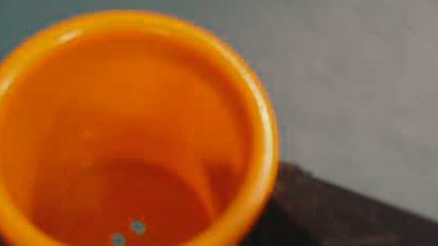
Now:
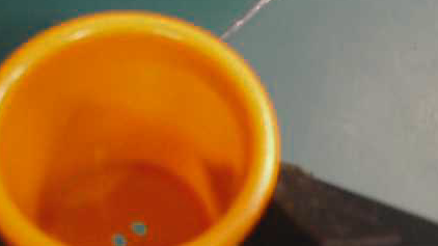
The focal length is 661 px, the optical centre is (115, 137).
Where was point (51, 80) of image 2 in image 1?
moved
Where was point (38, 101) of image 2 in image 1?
moved
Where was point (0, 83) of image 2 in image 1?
moved
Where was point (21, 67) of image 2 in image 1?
moved
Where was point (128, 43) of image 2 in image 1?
moved
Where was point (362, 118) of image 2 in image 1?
hidden
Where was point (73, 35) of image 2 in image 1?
moved
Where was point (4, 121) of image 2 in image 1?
moved
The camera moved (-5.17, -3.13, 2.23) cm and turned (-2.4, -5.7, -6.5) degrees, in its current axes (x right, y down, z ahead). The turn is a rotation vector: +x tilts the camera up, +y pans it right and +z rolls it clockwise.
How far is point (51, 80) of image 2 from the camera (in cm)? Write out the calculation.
Match in image 1: it moved, so can't triangulate
Depth by eye ≈ 13.0 cm
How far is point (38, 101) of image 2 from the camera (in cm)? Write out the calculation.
Match in image 1: it moved, so can't triangulate
Depth by eye ≈ 13.2 cm
